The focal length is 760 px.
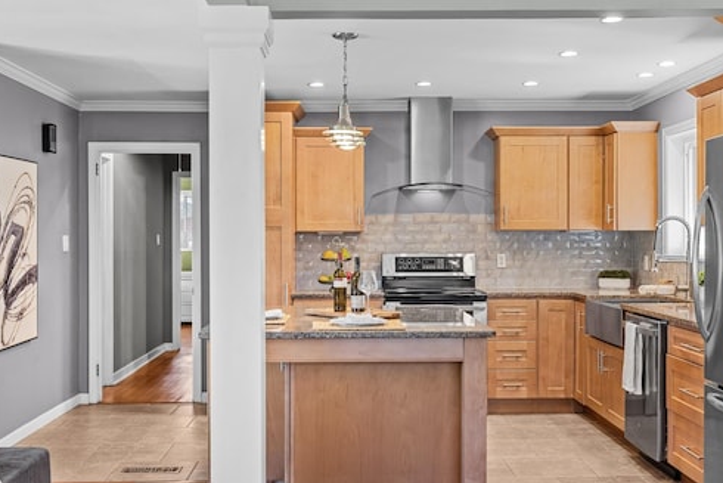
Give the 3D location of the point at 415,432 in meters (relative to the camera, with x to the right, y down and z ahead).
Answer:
(0.26, 0.90, 3.56)

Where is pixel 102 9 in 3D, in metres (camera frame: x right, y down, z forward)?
(-1.29, -1.15, 3.80)

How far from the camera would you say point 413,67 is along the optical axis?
521cm

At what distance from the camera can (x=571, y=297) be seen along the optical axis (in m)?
5.84

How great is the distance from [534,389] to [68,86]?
13.8ft

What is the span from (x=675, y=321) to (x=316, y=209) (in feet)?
10.2

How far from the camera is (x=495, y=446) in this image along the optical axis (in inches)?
192

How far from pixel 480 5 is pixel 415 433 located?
6.42 feet

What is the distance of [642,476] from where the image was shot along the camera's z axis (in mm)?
4214

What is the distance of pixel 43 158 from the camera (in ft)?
18.2

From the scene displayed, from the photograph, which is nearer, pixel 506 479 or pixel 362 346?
pixel 362 346

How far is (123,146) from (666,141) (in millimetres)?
4341

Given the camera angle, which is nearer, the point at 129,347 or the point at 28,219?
the point at 28,219

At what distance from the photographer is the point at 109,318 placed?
265 inches

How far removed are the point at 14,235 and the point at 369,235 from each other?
2.80 m

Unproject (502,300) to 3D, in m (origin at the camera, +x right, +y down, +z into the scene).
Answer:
(1.09, 0.46, 5.85)

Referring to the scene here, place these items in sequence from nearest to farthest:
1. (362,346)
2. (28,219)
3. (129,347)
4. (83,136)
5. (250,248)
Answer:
(250,248)
(362,346)
(28,219)
(83,136)
(129,347)

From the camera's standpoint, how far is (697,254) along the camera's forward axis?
334 cm

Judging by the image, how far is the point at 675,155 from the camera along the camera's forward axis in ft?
19.0

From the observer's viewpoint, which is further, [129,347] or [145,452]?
[129,347]

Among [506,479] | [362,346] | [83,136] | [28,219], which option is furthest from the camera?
[83,136]

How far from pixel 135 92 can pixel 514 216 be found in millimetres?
3160

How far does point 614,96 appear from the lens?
6.22 metres
